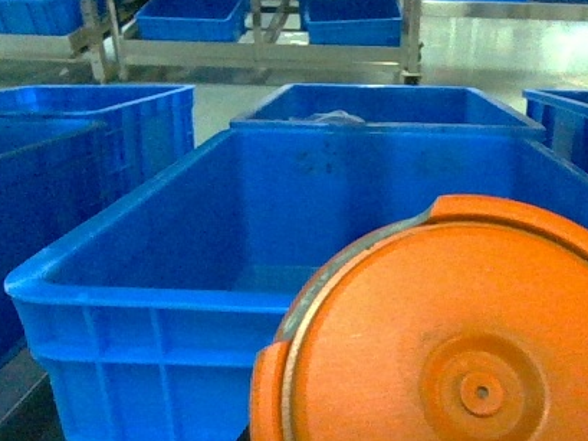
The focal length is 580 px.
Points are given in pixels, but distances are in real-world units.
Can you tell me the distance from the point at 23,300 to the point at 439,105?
0.928 m

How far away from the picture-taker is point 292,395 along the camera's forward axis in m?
0.064

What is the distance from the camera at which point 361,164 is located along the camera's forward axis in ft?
2.039

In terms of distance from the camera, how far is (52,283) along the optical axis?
23.9cm

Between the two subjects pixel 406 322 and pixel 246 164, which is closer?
pixel 406 322

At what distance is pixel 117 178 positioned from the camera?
2.552 ft

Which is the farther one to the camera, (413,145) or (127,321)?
(413,145)

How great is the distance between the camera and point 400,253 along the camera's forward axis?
0.213 feet

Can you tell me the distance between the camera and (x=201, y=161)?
49.5 centimetres

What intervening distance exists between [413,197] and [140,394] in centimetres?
43.9

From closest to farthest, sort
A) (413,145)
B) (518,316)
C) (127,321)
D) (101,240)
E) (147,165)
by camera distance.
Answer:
(518,316) → (127,321) → (101,240) → (413,145) → (147,165)

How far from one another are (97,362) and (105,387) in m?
0.012

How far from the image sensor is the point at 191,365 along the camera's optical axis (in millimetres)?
230

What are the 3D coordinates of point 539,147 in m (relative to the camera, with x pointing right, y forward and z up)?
(0.244, 0.555, 0.073)

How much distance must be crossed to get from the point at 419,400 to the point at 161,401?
204 millimetres

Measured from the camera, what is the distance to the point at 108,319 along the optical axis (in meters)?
0.232

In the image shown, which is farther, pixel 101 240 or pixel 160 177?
pixel 160 177

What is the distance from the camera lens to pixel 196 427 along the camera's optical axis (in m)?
0.246

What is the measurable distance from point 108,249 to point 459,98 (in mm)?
853

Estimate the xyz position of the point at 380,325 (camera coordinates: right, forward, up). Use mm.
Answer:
(10, 63, -12)

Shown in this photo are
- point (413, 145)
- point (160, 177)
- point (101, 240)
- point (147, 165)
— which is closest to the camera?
point (101, 240)

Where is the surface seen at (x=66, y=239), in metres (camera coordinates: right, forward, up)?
(-0.110, 0.296, -0.010)

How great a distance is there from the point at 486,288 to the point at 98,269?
267 mm
